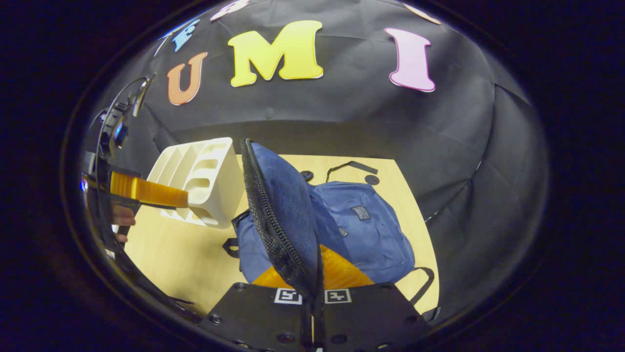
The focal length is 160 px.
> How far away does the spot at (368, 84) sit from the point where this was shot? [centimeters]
39.9
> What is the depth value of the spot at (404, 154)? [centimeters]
58.6
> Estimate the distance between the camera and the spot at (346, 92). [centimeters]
44.2
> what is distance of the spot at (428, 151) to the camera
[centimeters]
51.6
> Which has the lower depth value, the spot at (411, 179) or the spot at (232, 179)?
spot at (232, 179)
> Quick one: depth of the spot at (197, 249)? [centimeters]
37.3
